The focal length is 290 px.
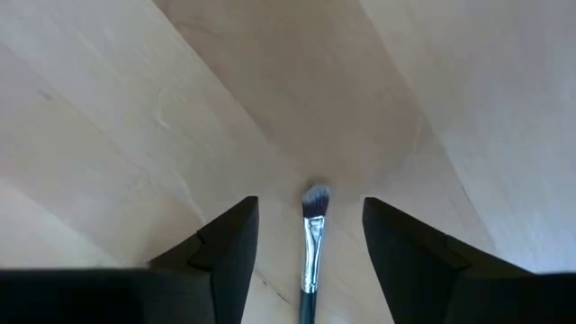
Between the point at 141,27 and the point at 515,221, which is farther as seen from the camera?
the point at 515,221

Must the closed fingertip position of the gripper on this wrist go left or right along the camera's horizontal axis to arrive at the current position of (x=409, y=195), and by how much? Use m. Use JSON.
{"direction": "right", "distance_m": 0.038}

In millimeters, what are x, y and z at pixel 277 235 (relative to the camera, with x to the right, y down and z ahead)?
(-4, 32, 125)

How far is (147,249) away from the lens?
12.9cm

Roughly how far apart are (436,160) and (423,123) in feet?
0.054

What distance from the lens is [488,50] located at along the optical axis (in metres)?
0.091

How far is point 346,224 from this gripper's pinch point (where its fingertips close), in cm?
2.1

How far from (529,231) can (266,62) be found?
0.129 metres

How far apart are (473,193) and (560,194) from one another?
34 millimetres

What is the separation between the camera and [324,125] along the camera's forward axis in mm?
102

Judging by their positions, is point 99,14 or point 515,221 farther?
point 515,221

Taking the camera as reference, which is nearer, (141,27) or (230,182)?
(141,27)

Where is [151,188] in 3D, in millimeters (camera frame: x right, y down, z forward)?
(-53, 11, 114)

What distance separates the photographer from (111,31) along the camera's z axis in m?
0.089

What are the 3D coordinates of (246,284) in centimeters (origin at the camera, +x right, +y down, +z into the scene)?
(-1.2, 3.7, 8.7)

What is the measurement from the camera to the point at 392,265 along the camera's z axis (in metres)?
0.083

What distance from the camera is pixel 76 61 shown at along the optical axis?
93 mm

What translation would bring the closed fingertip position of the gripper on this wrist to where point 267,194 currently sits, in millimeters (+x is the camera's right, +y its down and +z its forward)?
(-18, -5, 6)

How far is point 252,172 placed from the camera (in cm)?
11.1

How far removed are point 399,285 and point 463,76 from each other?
0.069 m

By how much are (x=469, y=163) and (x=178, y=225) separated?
0.385ft

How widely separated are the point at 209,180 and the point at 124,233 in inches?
1.88

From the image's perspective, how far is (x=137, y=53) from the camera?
0.091 meters

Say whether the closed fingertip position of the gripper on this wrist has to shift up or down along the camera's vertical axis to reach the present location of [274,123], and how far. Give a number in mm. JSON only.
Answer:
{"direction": "up", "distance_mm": 31}

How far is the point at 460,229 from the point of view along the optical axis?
0.123m
